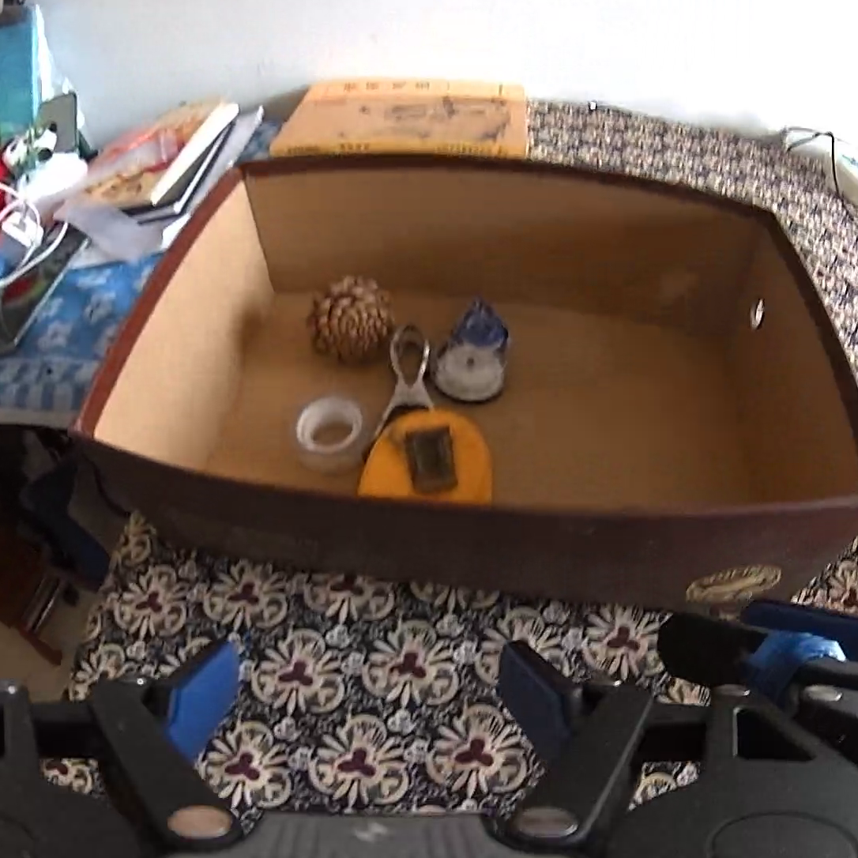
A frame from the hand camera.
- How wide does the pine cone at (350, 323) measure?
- Around 4.8cm
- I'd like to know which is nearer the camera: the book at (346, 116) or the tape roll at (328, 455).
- The tape roll
